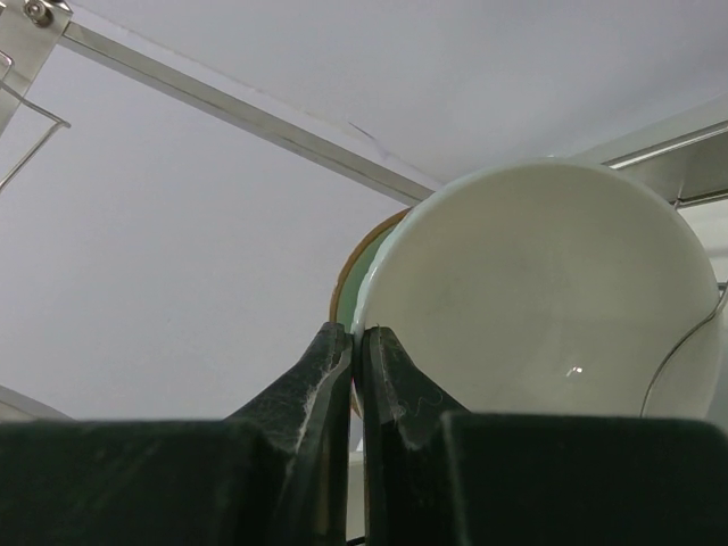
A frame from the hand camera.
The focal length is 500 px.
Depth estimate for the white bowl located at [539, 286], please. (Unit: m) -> About 0.162 meters.
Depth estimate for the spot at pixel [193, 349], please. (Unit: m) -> About 0.646 meters.
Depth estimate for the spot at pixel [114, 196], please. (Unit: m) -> About 0.627 meters.
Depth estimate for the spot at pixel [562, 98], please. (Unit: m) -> About 0.389 meters.
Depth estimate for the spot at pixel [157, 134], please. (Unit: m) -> About 0.634 meters.
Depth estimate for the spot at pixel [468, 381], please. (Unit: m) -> About 0.165 meters.
